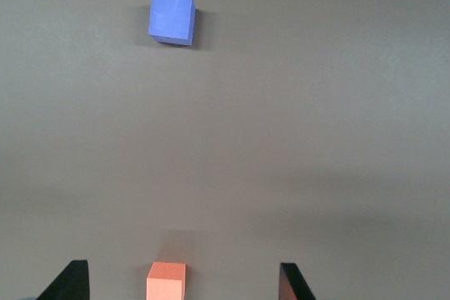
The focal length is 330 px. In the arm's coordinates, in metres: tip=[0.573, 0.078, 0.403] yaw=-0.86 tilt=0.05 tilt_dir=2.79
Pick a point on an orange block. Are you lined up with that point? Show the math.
Orange block: pixel (166, 279)
Going straight down, the gripper lands at: (209, 152)
Error right in the image ≈ -0.073 m
Error up in the image ≈ -0.210 m
Image right, in the arm's axes = (cos(yaw), sin(yaw)) = (cos(-0.86), sin(-0.86)) = (0.652, -0.758)
Image up, in the arm's axes = (-sin(yaw), cos(yaw)) = (0.758, 0.652)
Move = error right × image right + error up × image up = -0.073 × (0.652, -0.758) + (-0.210) × (0.758, 0.652) = (-0.207, -0.082) m
Target = tip + move = (0.573, 0.078) + (-0.207, -0.082) = (0.366, -0.004) m
Distance to move = √((-0.207)² + (-0.082)²) = 0.223 m
Lined up (within 0.02 m)? 0.223 ≥ 0.02, so no
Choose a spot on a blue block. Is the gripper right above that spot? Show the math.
Blue block: pixel (171, 23)
Going straight down, the gripper lands at: (209, 152)
Error right in the image ≈ -0.053 m
Error up in the image ≈ 0.201 m
Image right, in the arm's axes = (cos(yaw), sin(yaw)) = (cos(-0.86), sin(-0.86)) = (0.652, -0.758)
Image up, in the arm's axes = (-sin(yaw), cos(yaw)) = (0.758, 0.652)
Move = error right × image right + error up × image up = -0.053 × (0.652, -0.758) + 0.201 × (0.758, 0.652) = (0.118, 0.171) m
Target = tip + move = (0.573, 0.078) + (0.118, 0.171) = (0.691, 0.249) m
Distance to move = √(0.118² + 0.171²) = 0.208 m
Lined up (within 0.02 m)? 0.208 ≥ 0.02, so no
